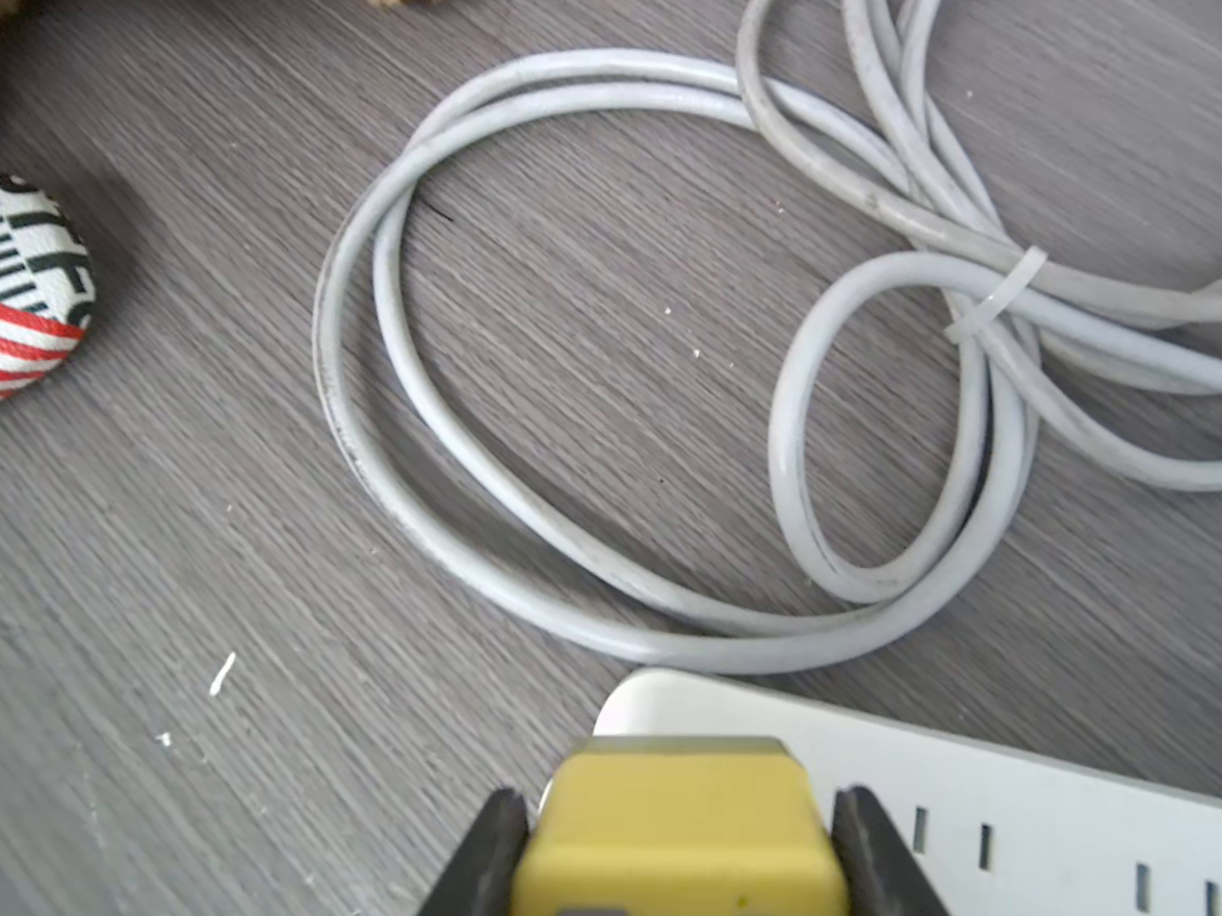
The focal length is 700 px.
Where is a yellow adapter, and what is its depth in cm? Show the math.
Pixel: (677, 836)
Edges: (513, 889), (846, 889)
Span in the image = 846 - 513 = 333 px
Real span ≈ 3.4 cm
Distance = focal length × real span / span in the image = 700 × 3.4 / 333 = 7.1 cm
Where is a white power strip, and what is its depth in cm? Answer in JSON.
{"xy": [1163, 914], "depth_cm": 12.8}
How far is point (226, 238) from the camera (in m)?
0.206
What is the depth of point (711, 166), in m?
0.210
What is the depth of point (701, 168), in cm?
21.0
